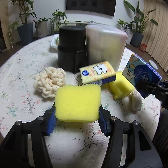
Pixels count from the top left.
Prompt: i need the depth for the cream knitted cloth at pixel (135,102)
Report lengths in metres.
Response: Maybe 0.147m.

Prompt: Quick one: the black cylinder at pixel (72,48) nearer the lens than the yellow sponge at pixel (78,102)? Write 1 for yes and 0 for no.
Response: 0

Prompt: Give me the depth of the yellow tissue pack at pixel (96,72). Report lengths in metres.
Response: It's 0.170m away.

Prompt: In the actual world, the tall translucent container at pixel (104,46) is how far from the cream looped scrubber at pixel (50,80)? Report lengths in metres.
Response: ~0.142m

Prompt: Distance, the black cylinder at pixel (72,48) to the yellow sponge at pixel (78,102)? Report lengths in metres.
Response: Just about 0.129m.

Prompt: How far is the yellow tissue pack at pixel (96,72) from the cream knitted cloth at pixel (135,102)? Report lengths in metres.
Response: They're about 0.112m apart.

